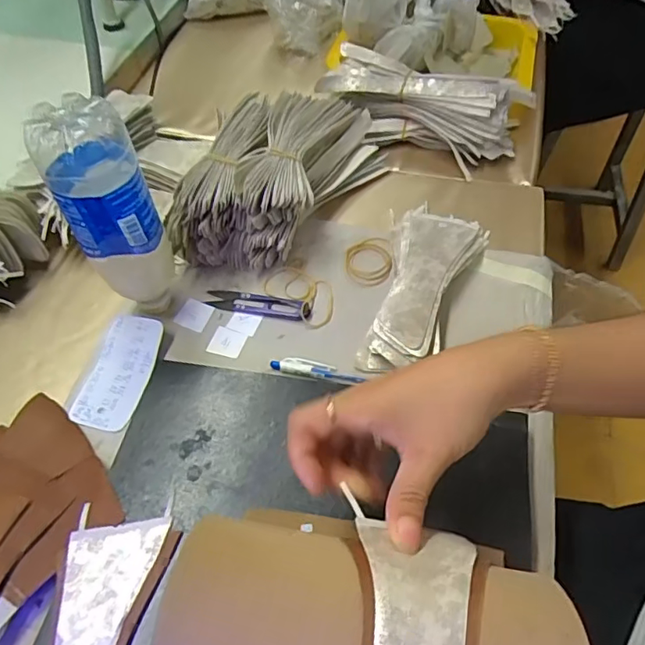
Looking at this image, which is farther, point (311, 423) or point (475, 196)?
point (475, 196)

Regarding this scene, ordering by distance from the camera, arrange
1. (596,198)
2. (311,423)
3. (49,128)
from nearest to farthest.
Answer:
1. (311,423)
2. (49,128)
3. (596,198)

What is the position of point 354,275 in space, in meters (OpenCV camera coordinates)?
(0.031, -0.047, 0.532)

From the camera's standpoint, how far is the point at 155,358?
47.1 centimetres

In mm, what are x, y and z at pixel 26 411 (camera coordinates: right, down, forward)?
(-246, 74, 449)

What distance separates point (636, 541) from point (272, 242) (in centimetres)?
41.1

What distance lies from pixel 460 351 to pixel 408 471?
0.234ft

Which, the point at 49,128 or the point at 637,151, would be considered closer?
the point at 49,128

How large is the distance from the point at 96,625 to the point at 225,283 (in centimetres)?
30.1

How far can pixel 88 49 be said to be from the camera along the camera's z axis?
0.637m

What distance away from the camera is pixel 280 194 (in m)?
0.475

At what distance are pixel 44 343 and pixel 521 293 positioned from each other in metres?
0.446

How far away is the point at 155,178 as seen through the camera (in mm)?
573

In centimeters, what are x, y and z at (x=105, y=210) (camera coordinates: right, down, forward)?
(-15.3, -7.9, 38.2)

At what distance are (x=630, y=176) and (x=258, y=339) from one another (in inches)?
82.07

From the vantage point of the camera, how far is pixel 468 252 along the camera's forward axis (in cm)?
51.4

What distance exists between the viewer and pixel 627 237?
4.622 ft

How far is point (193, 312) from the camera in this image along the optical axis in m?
0.510

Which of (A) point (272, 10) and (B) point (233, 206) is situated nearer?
(B) point (233, 206)

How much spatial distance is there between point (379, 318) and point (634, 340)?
20.1 cm

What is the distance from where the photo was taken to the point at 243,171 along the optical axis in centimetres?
48.1

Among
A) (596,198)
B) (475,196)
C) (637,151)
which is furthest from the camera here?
(637,151)

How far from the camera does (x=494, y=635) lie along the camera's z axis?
228 millimetres
